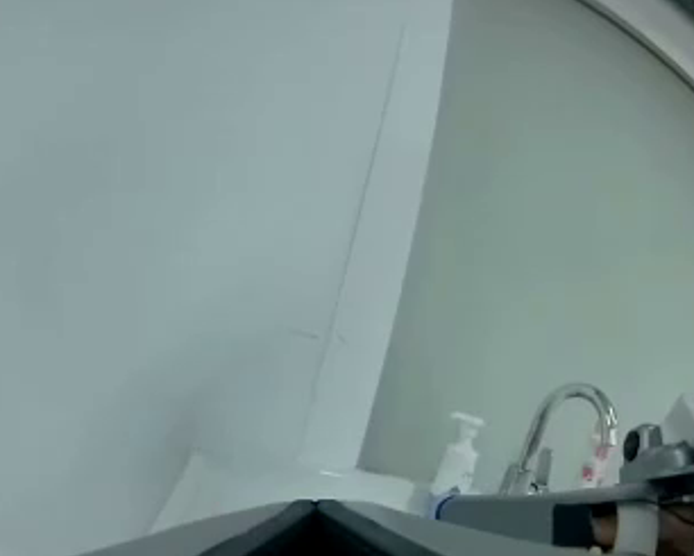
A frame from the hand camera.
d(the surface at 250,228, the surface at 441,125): 55 centimetres
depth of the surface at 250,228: 54 centimetres
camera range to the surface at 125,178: 52 centimetres
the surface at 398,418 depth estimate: 67 centimetres
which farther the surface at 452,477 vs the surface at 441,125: The surface at 441,125
